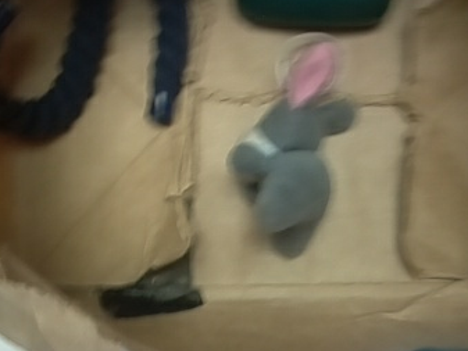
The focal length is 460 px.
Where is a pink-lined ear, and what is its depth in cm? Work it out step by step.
Pixel: (311, 70)
Edges: (287, 87), (337, 57)
Size in the image = sqrt((337 - 287)^2 + (87 - 57)^2) = 58 px
Actual size: about 2.2 cm
Depth = focal length * actual size / size in the image = 460 * 2.2 / 58 = 17.4 cm
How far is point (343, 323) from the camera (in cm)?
20.7
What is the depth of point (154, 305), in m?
0.222
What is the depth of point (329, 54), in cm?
17.6
